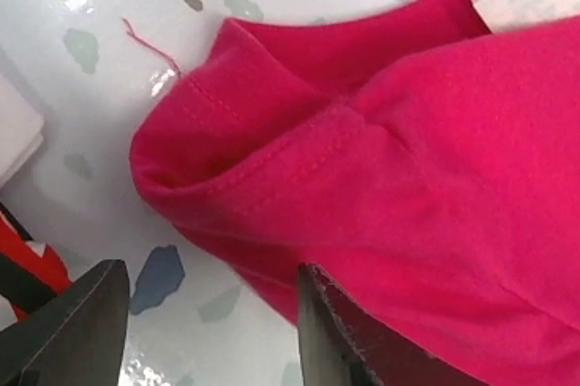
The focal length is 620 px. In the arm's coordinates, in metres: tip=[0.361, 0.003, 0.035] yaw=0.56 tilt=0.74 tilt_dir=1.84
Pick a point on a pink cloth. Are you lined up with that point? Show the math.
Pink cloth: pixel (520, 195)
Going straight down, the gripper lands at: (190, 251)
Offset right in the picture ≈ 0.100 m
Offset up in the picture ≈ 0.014 m
Picture right, in the arm's axes = (cos(yaw), sin(yaw)) = (cos(0.56), sin(0.56)) = (0.847, 0.531)
Picture up, in the arm's axes = (-sin(yaw), cos(yaw)) = (-0.531, 0.847)
Move = offset right × picture right + offset up × picture up = 0.100 × (0.847, 0.531) + 0.014 × (-0.531, 0.847) = (0.077, 0.065) m
New position = tip + move = (0.361, 0.003) + (0.077, 0.065) = (0.438, 0.068) m
Distance to move = √(0.077² + 0.065²) = 0.101 m
Lined up (within 0.02 m)? 0.101 ≥ 0.02, so no
